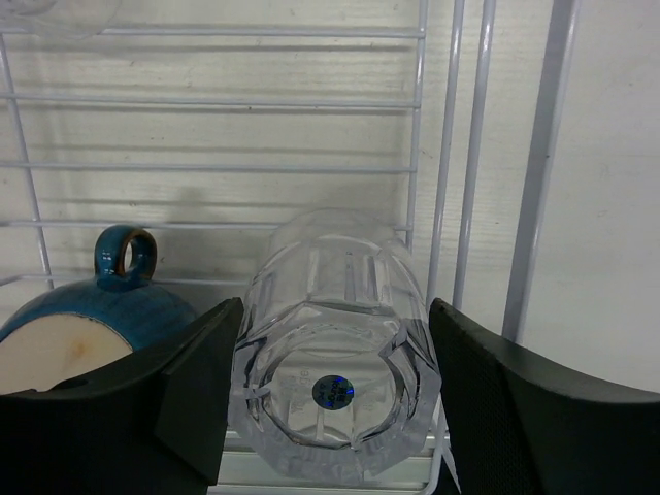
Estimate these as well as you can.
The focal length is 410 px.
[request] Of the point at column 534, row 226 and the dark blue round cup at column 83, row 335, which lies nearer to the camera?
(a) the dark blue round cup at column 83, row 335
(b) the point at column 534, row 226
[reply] a
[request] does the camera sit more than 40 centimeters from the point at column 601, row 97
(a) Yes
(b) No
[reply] b
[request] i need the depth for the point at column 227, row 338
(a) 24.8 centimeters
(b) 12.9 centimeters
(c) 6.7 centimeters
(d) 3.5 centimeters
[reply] b
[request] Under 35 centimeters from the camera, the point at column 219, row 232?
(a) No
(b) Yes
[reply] b
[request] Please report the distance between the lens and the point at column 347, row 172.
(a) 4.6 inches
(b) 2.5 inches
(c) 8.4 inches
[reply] c
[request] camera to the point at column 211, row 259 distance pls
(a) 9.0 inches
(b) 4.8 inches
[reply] a
